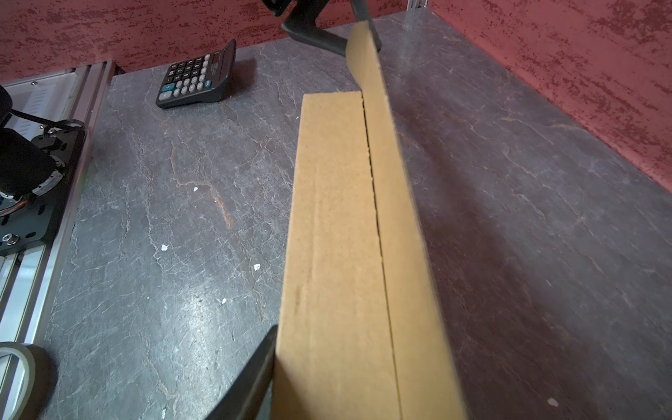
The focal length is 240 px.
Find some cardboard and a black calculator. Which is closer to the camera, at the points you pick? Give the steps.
Cardboard: at (365, 361), depth ≈ 6.9 cm
Black calculator: at (197, 77), depth ≈ 41.4 cm
Compare the depths: 6.9 < 41.4
Answer: cardboard
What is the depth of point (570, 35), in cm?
35.6
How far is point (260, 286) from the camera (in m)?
0.251
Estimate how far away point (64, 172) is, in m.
0.331
